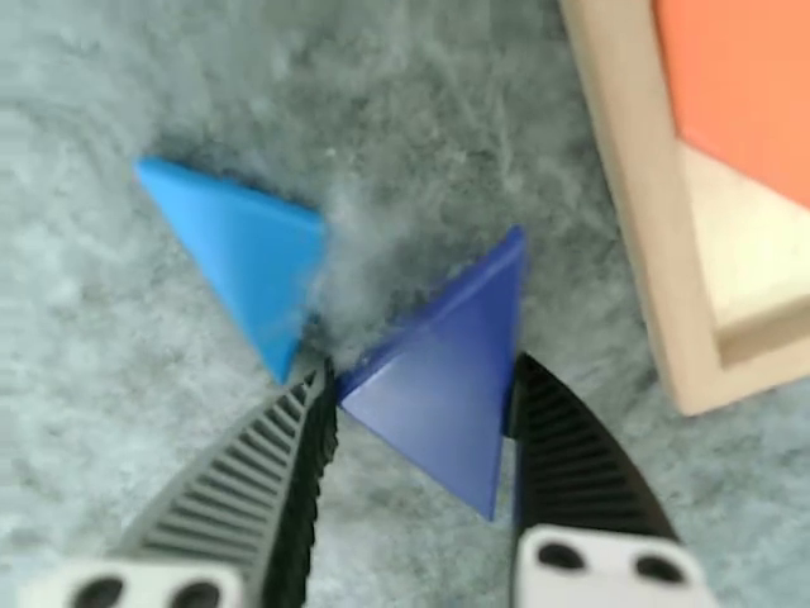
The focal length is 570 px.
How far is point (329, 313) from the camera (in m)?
0.114
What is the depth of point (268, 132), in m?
0.098
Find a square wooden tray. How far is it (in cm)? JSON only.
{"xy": [718, 246], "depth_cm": 10.8}
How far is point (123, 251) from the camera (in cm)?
10.6
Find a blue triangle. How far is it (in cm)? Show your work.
Pixel: (255, 243)
Edge pixels: (205, 276), (303, 209)
Size in pixels = sqrt((303 - 205)^2 + (276 - 209)^2) = 119 px
Real size: about 2.1 cm
Distance = focal length * real size / size in pixels = 570 * 2.1 / 119 = 10.1 cm
